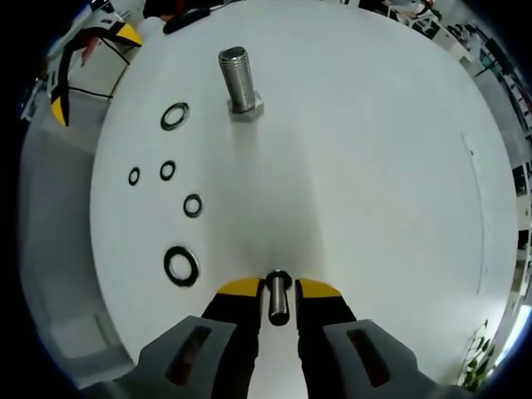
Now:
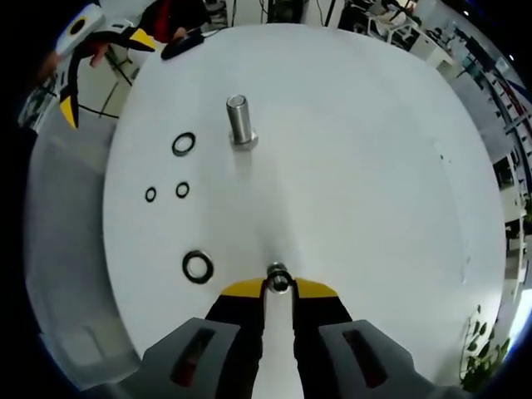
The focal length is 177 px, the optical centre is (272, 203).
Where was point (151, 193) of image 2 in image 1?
[135, 174]
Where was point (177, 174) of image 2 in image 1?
[163, 152]
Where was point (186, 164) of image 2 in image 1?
[175, 139]
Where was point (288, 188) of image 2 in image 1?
[299, 170]
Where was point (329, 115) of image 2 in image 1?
[350, 88]
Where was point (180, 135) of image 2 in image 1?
[172, 106]
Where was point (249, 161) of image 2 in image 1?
[251, 135]
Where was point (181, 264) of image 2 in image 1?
[163, 262]
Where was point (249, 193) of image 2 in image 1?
[249, 174]
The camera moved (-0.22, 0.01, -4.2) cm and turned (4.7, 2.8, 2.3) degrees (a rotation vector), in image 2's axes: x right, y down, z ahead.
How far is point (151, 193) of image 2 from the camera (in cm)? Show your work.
Same point in image 1: (135, 174)
Lens distortion: too large to triangulate
Depth by eye ≈ 17.5 cm
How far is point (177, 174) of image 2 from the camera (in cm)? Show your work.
Same point in image 1: (163, 152)
Lens distortion: too large to triangulate
Depth by eye ≈ 18.1 cm
